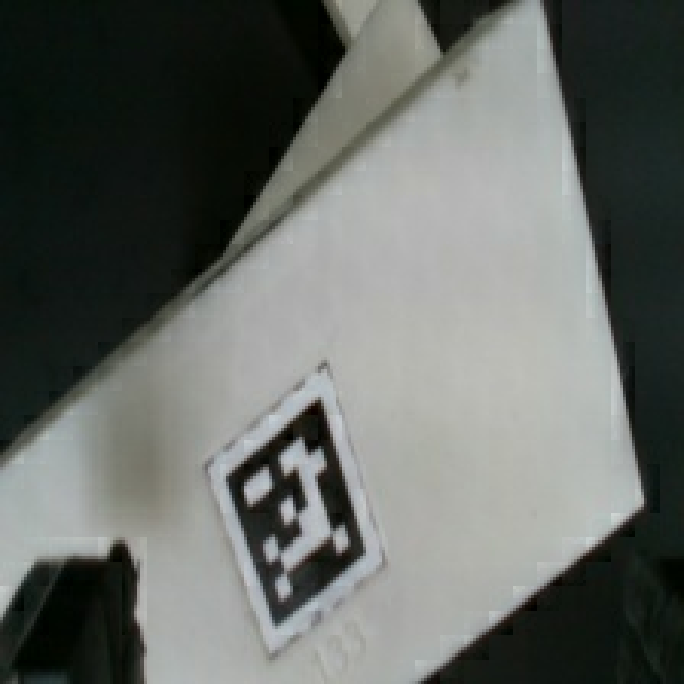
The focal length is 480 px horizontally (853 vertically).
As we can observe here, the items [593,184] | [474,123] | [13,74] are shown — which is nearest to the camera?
[474,123]

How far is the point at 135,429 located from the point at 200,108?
7.02 inches

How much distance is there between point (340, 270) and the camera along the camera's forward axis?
3.29 inches

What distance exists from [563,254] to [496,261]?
12mm

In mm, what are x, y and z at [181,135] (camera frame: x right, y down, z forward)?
(-84, -57, 246)

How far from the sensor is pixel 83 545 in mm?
90

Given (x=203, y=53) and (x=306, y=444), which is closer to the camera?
(x=306, y=444)

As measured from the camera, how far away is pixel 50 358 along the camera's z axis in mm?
252

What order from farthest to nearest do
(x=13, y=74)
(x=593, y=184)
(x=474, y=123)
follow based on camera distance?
1. (x=593, y=184)
2. (x=13, y=74)
3. (x=474, y=123)

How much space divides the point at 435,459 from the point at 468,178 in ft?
0.10

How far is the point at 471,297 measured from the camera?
85 millimetres

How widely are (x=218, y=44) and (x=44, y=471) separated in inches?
7.17

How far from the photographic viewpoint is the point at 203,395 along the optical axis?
0.09 metres

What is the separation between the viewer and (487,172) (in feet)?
0.27

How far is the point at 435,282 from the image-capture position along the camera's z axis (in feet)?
0.28

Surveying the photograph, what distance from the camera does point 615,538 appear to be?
29.4 cm

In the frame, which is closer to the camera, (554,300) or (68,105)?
(554,300)

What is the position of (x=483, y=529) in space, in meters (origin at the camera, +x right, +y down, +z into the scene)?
(0.026, 0.020, 0.091)

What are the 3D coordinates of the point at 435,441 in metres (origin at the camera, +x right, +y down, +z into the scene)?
(0.016, 0.011, 0.088)

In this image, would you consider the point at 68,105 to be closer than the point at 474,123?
No

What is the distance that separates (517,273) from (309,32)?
7.37 inches

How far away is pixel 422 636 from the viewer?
0.306 ft
